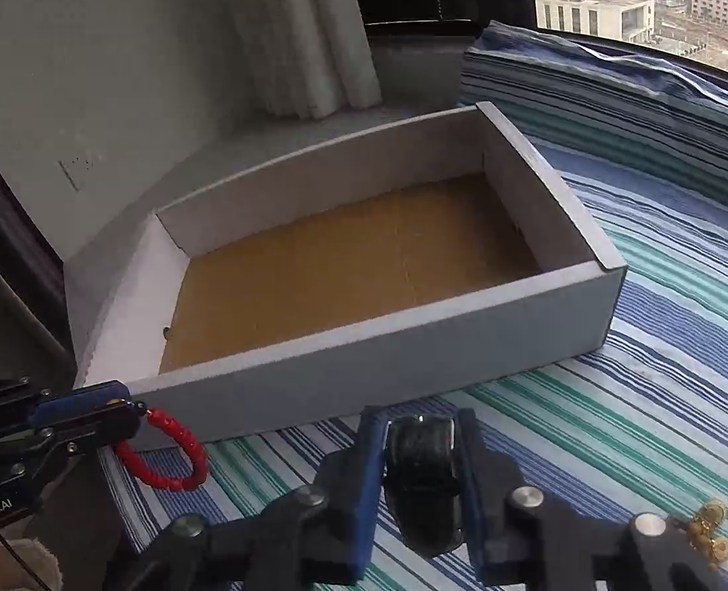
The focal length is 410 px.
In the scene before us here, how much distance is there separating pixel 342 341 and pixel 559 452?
182mm

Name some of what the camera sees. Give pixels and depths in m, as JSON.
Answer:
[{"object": "box", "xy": [397, 356], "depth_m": 0.280}, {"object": "striped cloth", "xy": [720, 356], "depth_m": 0.254}, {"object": "black watch", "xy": [423, 491], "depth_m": 0.100}]

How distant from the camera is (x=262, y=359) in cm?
27.6

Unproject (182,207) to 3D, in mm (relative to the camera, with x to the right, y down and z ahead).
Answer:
(-254, -121, 513)

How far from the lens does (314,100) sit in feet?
2.572

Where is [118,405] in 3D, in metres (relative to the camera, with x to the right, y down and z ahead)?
(-0.119, 0.050, 0.162)

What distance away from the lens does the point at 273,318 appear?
441mm

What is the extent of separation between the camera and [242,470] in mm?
329

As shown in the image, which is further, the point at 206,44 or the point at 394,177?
the point at 206,44

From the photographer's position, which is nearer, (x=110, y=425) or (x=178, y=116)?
(x=110, y=425)

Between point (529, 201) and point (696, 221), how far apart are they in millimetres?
232

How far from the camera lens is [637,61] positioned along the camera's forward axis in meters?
0.393

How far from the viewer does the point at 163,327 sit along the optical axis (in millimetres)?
477

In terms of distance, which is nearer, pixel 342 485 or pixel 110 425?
pixel 342 485

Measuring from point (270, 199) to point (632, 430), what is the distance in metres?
0.491

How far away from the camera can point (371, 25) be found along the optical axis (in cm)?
84.3

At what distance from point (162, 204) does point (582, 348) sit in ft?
2.727

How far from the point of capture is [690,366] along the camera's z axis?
26.2cm
